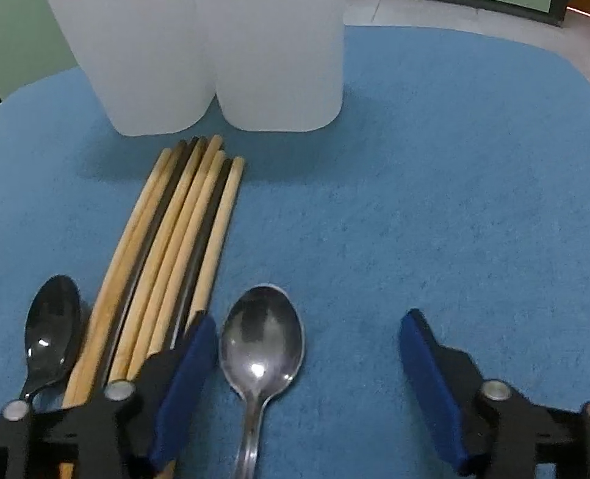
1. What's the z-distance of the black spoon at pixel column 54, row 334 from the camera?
about 4.7 inches
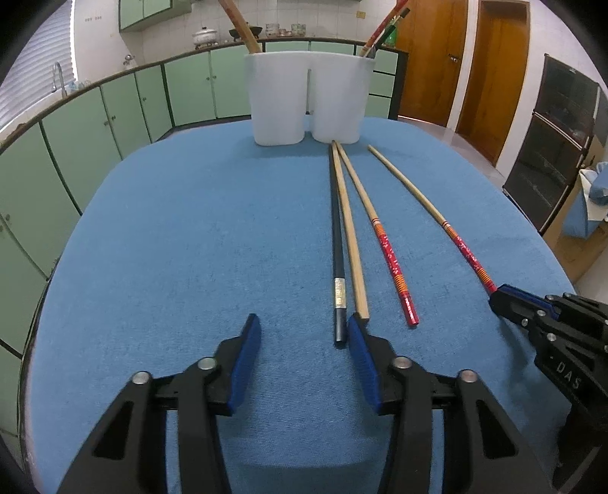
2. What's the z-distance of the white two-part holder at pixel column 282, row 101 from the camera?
about 8.5 inches
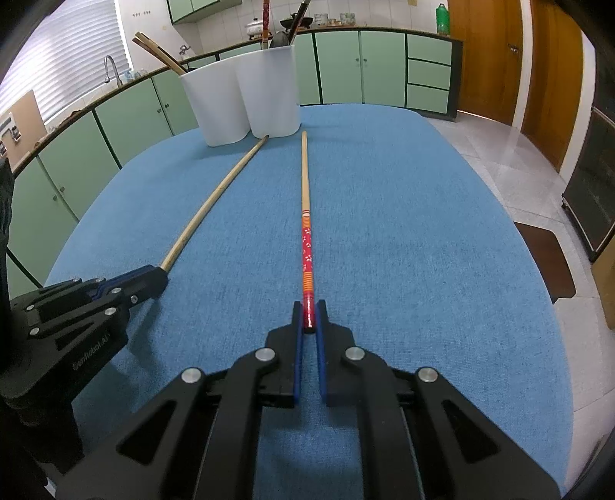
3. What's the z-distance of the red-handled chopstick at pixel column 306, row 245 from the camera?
about 6.2 inches
